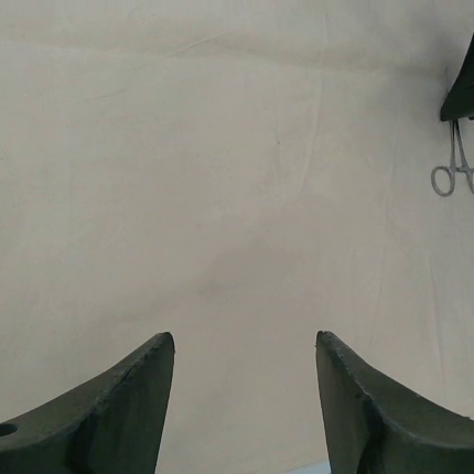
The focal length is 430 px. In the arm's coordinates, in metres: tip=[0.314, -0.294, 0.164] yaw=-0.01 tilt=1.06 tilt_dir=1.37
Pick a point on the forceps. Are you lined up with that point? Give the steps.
Forceps: at (460, 167)
Where the gripper would land if it went straight down: (184, 343)
Gap right in the picture ~ 0.246 m
Gap up in the picture ~ 0.161 m
Picture right, in the arm's axes = (cos(yaw), sin(yaw)) = (cos(-0.01), sin(-0.01)) = (1.000, -0.010)
Picture up, in the arm's axes = (-sin(yaw), cos(yaw)) = (0.010, 1.000)
Move = gap right * picture right + gap up * picture up = 0.246 * (1.000, -0.010) + 0.161 * (0.010, 1.000) = (0.248, 0.159) m
Goal = tip + move = (0.314, -0.294) + (0.248, 0.159) = (0.562, -0.135) m
Length of the move = sqrt(0.248**2 + 0.159**2) = 0.295 m
Lined up (within 0.02 m)? 0.295 >= 0.02, so no
